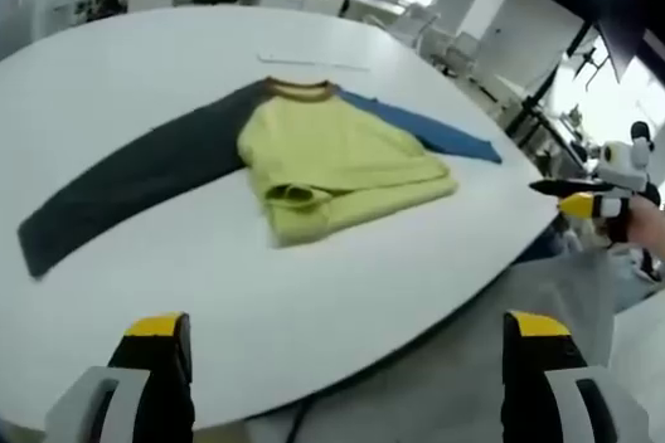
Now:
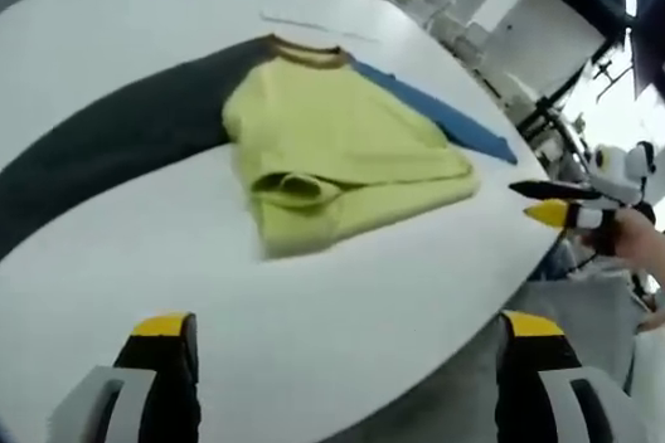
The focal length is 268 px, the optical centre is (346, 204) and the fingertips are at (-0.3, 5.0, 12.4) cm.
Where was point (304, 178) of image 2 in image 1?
[301, 187]
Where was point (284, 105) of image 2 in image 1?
[285, 134]
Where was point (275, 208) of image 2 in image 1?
[283, 210]
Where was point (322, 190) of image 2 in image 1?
[314, 195]
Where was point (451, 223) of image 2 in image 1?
[430, 216]
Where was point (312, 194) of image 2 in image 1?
[307, 198]
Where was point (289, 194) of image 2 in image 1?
[292, 199]
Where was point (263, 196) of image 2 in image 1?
[273, 203]
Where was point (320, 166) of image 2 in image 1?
[315, 179]
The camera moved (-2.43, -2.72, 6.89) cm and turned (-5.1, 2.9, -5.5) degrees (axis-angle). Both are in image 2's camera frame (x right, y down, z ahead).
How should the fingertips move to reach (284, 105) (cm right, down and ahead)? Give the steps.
Match in image 1: (285, 134)
Lens distortion: small
Corrected for the turn = (285, 134) rotated by (5.1, -2.9, 5.5) degrees = (277, 100)
Disparity in x = 277 - 284 = -7 px, too small to triangulate
Depth ≈ 27.0 cm
Right of the camera ≈ -6.7 cm
Down from the camera ≈ -10.7 cm
From the fingertips = (right, down, depth) - fingertips = (-6.7, -10.7, 27.0) - (-0.3, 5.0, 12.4) = (-6.4, -15.7, 14.6) cm
Between the fingers? no
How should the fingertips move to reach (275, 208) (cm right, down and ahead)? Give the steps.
Match in image 1: (283, 210)
Lens distortion: small
Corrected for the turn = (283, 210) rotated by (5.1, -2.9, 5.5) degrees = (269, 179)
Disparity in y = 179 - 208 = -29 px
Pixels from centre = 179 - 204 = -25 px
Depth = (focal length · move down - pixels from centre · move ahead) / disparity = (268 · (-2.72) - (-25) · 6.89) / (-29) = (-728.96 - (-172.25)) / (-29) = -556.71 / (-29) = 19.2 cm
Right of the camera = (x - centre x) · depth / focal length = (275 - 346) · 19.2 / 268 = -5.1 cm
Down from the camera = (y - centre y) · depth / focal length = (208 - 204) · 19.2 / 268 = 0.3 cm
From the fingertips = (right, down, depth) - fingertips = (-5.1, 0.3, 19.2) - (-0.3, 5.0, 12.4) = (-4.8, -4.7, 6.8) cm
Between the fingers? no
